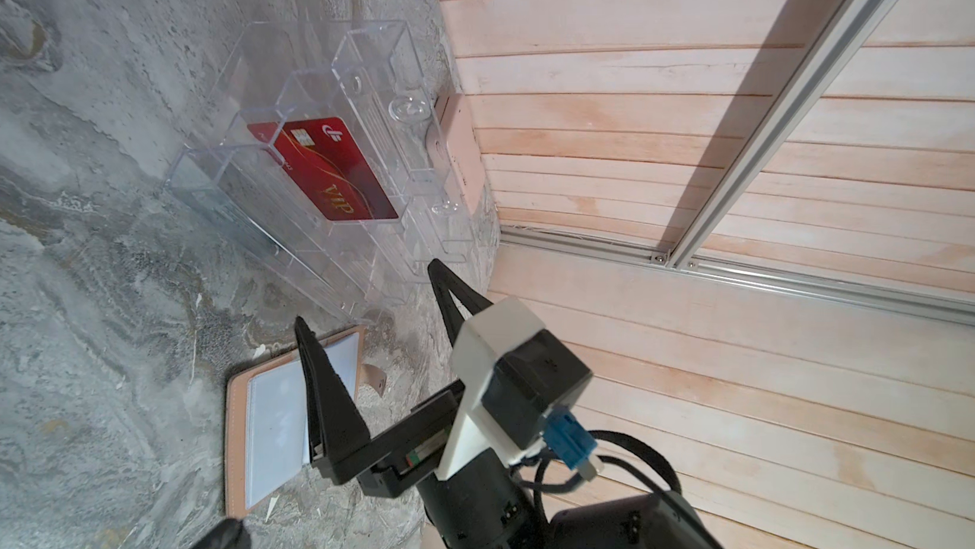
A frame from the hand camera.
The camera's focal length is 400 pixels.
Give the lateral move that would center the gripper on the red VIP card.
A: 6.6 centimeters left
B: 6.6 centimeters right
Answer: A
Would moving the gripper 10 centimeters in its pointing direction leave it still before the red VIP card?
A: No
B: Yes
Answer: B
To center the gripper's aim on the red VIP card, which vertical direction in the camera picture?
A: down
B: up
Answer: B
